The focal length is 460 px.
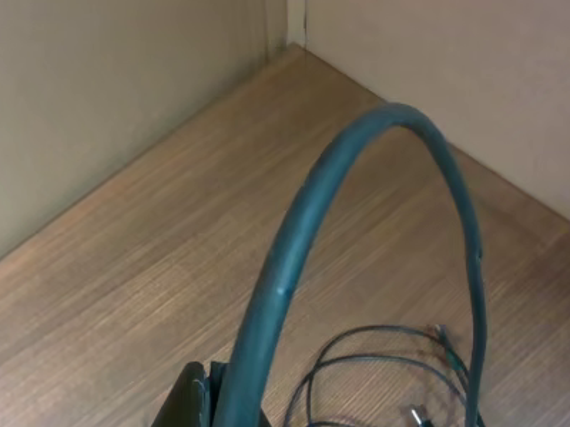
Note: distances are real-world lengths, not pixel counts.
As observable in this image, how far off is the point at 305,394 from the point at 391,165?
0.872 feet

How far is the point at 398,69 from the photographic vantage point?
55.2 centimetres

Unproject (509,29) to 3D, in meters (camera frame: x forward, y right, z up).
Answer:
(0.434, 0.192, 0.161)

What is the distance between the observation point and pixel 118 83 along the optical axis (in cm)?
49.1

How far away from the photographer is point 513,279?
1.555ft

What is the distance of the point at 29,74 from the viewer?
406 millimetres

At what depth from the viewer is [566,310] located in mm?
459

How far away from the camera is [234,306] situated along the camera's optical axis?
46.5cm

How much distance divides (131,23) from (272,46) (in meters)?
0.241

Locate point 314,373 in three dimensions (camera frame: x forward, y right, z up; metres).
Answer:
(0.433, 0.025, -0.147)

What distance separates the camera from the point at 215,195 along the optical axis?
20.88 inches

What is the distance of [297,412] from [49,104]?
383 millimetres

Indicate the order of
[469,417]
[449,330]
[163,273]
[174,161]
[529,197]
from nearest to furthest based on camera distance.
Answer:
[469,417], [449,330], [163,273], [529,197], [174,161]

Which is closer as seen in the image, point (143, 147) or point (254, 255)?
point (254, 255)

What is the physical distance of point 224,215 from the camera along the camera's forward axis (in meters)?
0.517

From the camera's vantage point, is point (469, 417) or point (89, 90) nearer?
point (469, 417)

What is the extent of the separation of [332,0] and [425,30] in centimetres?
12.7

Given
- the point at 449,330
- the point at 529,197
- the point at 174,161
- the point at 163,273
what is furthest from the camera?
the point at 174,161

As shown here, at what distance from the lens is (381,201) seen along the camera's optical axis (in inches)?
20.44

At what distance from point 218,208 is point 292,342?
170mm

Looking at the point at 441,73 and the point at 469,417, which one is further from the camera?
the point at 441,73

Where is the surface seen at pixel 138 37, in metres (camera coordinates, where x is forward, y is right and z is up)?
(0.475, -0.156, 0.188)

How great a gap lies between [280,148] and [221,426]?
50.6 centimetres
